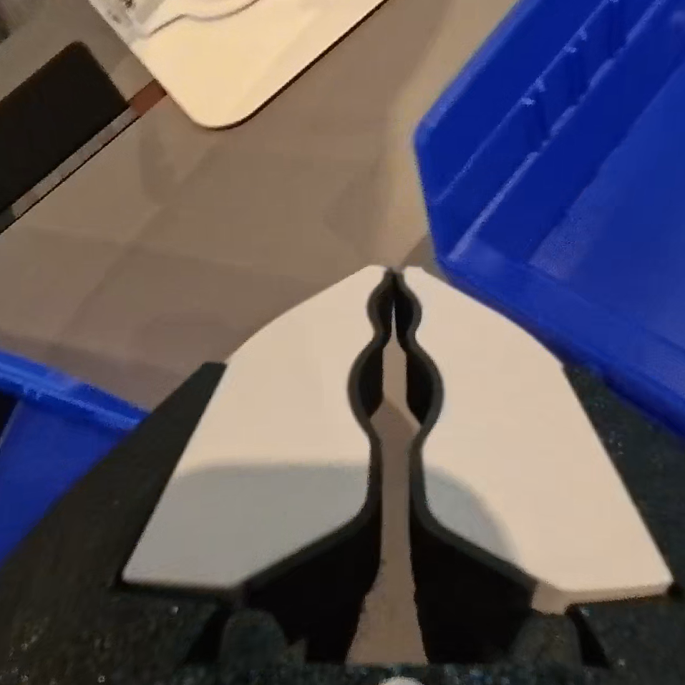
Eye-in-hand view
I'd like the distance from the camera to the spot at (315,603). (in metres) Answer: Roughly 0.074 metres.
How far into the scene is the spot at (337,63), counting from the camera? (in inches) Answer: It's 12.7 inches away.
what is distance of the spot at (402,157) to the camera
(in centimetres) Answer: It's 28.4 centimetres away.
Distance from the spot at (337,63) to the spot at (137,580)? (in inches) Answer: I get 12.4 inches.
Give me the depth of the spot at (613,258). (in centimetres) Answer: About 22.5 centimetres.
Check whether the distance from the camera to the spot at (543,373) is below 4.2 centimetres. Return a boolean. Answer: false
